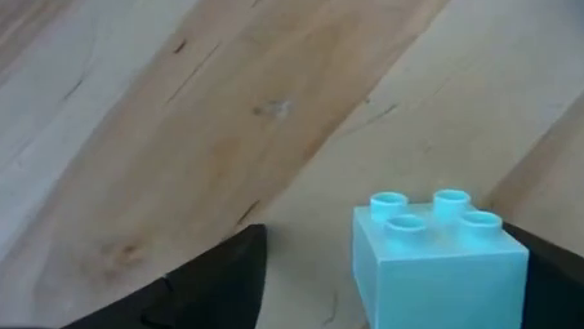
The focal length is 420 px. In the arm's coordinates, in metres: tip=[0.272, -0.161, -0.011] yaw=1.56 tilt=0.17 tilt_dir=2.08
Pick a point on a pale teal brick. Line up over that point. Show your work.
Pale teal brick: at (441, 266)
Where the gripper would land: (382, 239)
Gap right in the image ≈ 0.004 m
Gap up in the image ≈ 0.007 m (measured parallel to the ground, though from here the point appears below the landing spot)
Image right, in the arm's axes = (cos(yaw), sin(yaw)) = (cos(1.56), sin(1.56)) = (0.011, 1.000)
Image up, in the arm's axes = (-sin(yaw), cos(yaw)) = (-1.000, 0.011)
Move = gap right · image right + gap up · image up = 0.004 · (0.011, 1.000) + 0.007 · (-1.000, 0.011) = (-0.007, 0.004) m
Goal = tip + move = (0.272, -0.161) + (-0.007, 0.004) = (0.265, -0.157) m
Distance to move = √((-0.007)² + 0.004²) = 0.008 m
Lined up to begin with (within 0.02 m)? 0.008 < 0.02, so yes
